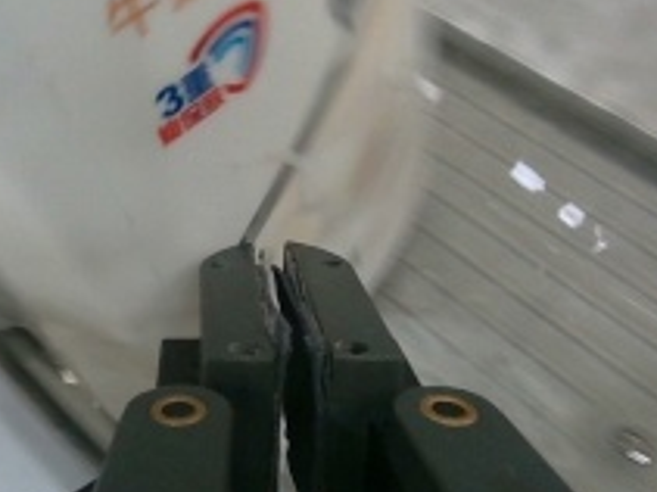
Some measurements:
[request] how far away is the spot at column 456, row 284 from the camera in this shot
Use centimeters. Just the number.
[reply] 17.6
[request] how far away is the spot at column 57, row 412 from the camera in this shot
Use centimeters. Just the number.
[reply] 15.7
[request] how far away is the spot at column 154, row 462 from the camera in this shot
Use centimeters. Just the number.
[reply] 6.0
[request] how far away is the spot at column 400, row 281 from the camera in this shot
Use centimeters. Just the number.
[reply] 17.5
[request] how far away is the spot at column 453, row 194 from the camera in this shot
Use centimeters. Just the number.
[reply] 18.7
[request] how far away is the spot at column 431, row 437 from the camera in this shot
Use centimeters. Just the number.
[reply] 6.8
[request] What's the length of the vector from the spot at column 593, row 91 to the spot at column 456, row 284? Use centimeters. Just the number.
[reply] 6.8
[request] How far from the camera would you say the spot at column 593, row 91 is? Use centimeters. Just the number.
[reply] 19.7
